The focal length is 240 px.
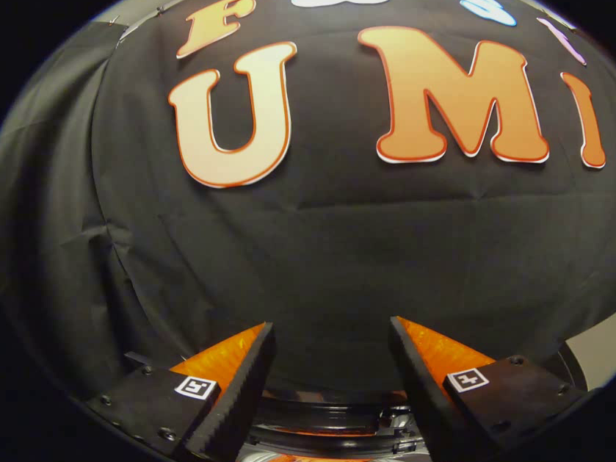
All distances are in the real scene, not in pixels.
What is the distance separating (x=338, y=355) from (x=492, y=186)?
0.516 metres

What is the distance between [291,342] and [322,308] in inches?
6.30

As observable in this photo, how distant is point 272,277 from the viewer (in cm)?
44.9

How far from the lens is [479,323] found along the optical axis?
382 millimetres

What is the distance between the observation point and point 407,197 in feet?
1.091

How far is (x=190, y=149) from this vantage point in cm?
39.6

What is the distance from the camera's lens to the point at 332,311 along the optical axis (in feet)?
1.461

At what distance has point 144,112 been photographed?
0.394 meters

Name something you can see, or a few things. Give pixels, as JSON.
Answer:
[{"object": "washing machine", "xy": [323, 425]}]

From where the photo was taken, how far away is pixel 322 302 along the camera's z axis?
44.2 cm

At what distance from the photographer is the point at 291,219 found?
0.393 m

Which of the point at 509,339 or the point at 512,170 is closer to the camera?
the point at 512,170

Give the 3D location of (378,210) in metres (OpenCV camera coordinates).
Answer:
(0.106, -0.036, 0.351)

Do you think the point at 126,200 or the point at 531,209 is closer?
the point at 531,209

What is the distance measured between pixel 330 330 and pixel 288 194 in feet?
1.077

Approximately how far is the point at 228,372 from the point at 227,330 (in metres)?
0.557

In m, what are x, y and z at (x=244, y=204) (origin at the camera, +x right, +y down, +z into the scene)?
(-0.110, -0.052, 0.406)
